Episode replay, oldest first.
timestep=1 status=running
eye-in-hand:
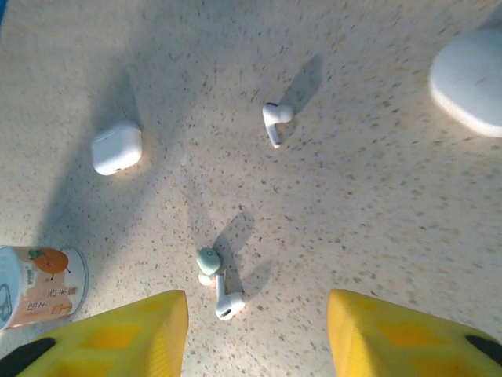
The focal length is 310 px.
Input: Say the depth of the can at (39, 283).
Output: Around 26.8 cm.
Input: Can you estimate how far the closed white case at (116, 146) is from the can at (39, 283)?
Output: About 13.9 cm.
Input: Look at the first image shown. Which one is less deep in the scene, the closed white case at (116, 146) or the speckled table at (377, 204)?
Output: Pretty sure it's the speckled table.
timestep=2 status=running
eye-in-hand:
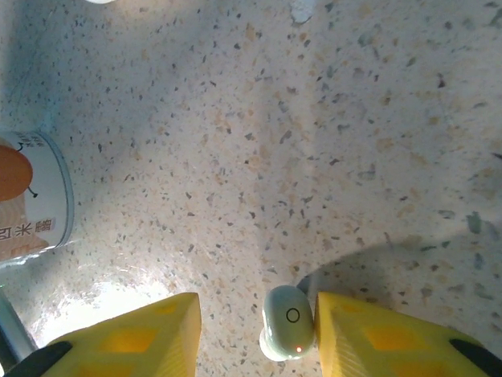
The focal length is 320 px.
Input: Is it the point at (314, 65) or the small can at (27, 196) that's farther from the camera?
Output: The small can at (27, 196), it's more distant.
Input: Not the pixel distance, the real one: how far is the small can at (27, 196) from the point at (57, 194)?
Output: Approximately 1.5 cm.
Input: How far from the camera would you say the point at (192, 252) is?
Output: Roughly 12.9 cm.
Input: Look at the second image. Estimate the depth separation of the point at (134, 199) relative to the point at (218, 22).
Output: It's 4.0 cm deeper.
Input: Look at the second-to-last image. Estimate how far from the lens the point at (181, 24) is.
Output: Close to 29.8 cm.
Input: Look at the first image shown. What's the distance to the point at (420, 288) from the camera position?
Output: 17.4 cm.
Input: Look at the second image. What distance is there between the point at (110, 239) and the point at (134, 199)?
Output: That's roughly 3.2 cm.
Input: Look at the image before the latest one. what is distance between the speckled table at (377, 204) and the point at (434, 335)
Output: Just about 13.5 cm.
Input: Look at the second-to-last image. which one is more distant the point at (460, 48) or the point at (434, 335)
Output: The point at (460, 48) lies farther out.
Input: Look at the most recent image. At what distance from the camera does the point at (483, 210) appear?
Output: Roughly 7.2 cm from the viewpoint.
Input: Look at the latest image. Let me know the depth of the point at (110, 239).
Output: Depth: 16.3 cm.
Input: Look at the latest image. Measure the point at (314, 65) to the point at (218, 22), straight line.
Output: It's about 4.0 cm.
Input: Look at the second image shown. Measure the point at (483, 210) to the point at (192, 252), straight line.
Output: That's roughly 9.9 cm.
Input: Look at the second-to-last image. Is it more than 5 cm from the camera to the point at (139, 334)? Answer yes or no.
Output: yes
